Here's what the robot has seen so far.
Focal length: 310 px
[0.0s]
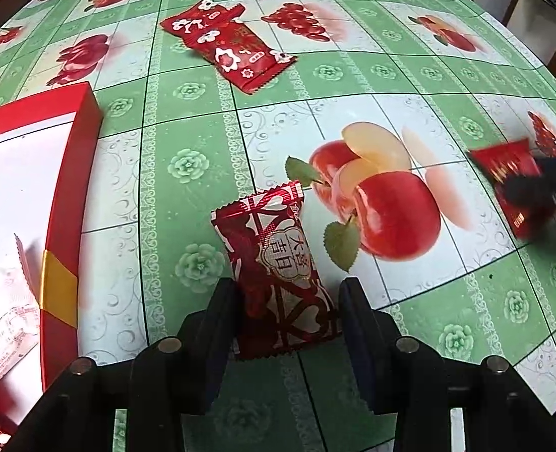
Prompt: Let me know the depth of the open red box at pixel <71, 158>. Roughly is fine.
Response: From the viewpoint of this photo, the open red box at pixel <71, 158> is 130 mm away.

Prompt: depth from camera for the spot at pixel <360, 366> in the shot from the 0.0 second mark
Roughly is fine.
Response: From where the picture was taken, the spot at pixel <360, 366> in the shot from the 0.0 second mark is about 78 mm away.

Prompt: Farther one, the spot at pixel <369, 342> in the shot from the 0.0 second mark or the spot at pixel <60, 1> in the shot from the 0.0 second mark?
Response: Comparing the spot at pixel <369, 342> in the shot from the 0.0 second mark with the spot at pixel <60, 1> in the shot from the 0.0 second mark, the object at greater depth is the spot at pixel <60, 1> in the shot from the 0.0 second mark.

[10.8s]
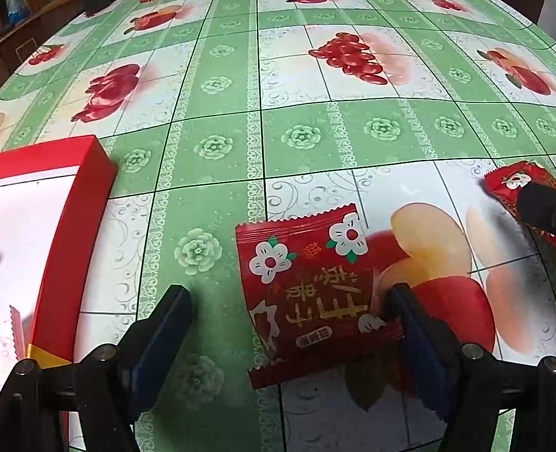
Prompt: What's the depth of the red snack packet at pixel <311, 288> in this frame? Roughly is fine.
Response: In this image, the depth of the red snack packet at pixel <311, 288> is roughly 114 mm.

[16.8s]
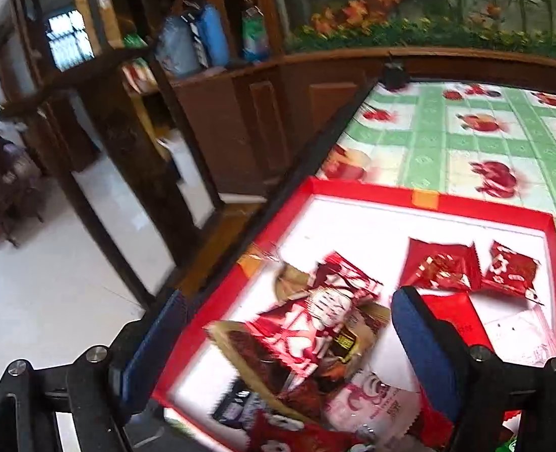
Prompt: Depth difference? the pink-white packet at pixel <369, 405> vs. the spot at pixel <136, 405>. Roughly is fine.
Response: The depth gap between the spot at pixel <136, 405> and the farther pink-white packet at pixel <369, 405> is 78 mm.

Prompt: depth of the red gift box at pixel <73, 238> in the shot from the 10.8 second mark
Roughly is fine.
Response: From the lens, the red gift box at pixel <73, 238> in the shot from the 10.8 second mark is about 126 mm away.

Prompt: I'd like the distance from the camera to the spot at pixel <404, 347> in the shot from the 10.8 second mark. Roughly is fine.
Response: Seen from the camera, the spot at pixel <404, 347> in the shot from the 10.8 second mark lies at a depth of 99 mm.

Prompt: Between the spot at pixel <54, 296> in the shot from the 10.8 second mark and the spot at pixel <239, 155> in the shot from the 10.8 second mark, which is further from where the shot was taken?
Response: Between the spot at pixel <239, 155> in the shot from the 10.8 second mark and the spot at pixel <54, 296> in the shot from the 10.8 second mark, the more distant from the lens is the spot at pixel <239, 155> in the shot from the 10.8 second mark.

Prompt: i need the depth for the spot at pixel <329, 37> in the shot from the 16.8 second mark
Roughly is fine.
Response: Measured from the camera, the spot at pixel <329, 37> in the shot from the 16.8 second mark is 1246 mm away.

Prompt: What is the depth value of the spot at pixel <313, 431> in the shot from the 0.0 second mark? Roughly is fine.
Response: The camera is separated from the spot at pixel <313, 431> in the shot from the 0.0 second mark by 104 mm.

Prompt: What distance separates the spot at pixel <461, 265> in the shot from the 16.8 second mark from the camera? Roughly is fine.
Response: The camera is separated from the spot at pixel <461, 265> in the shot from the 16.8 second mark by 200 mm.

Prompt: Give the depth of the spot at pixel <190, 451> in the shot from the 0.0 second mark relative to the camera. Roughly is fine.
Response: The camera depth at the spot at pixel <190, 451> in the shot from the 0.0 second mark is 97 mm.

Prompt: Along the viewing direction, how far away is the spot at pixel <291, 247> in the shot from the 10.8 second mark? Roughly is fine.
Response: The camera sees the spot at pixel <291, 247> in the shot from the 10.8 second mark at a depth of 124 mm.

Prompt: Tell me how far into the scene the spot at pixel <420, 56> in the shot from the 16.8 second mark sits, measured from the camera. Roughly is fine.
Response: In camera coordinates, the spot at pixel <420, 56> in the shot from the 16.8 second mark has a depth of 1077 mm.

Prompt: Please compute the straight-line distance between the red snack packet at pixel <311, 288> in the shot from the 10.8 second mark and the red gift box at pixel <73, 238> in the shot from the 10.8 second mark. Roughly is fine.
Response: Straight-line distance, the red snack packet at pixel <311, 288> in the shot from the 10.8 second mark to the red gift box at pixel <73, 238> in the shot from the 10.8 second mark: 112 mm.

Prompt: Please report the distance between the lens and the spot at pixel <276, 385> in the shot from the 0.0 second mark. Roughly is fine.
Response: The spot at pixel <276, 385> in the shot from the 0.0 second mark lies at roughly 113 mm from the camera.

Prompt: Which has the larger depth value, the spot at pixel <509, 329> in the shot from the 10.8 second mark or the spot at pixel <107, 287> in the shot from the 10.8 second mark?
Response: Of the spot at pixel <509, 329> in the shot from the 10.8 second mark and the spot at pixel <107, 287> in the shot from the 10.8 second mark, the more distant from the viewpoint is the spot at pixel <107, 287> in the shot from the 10.8 second mark.

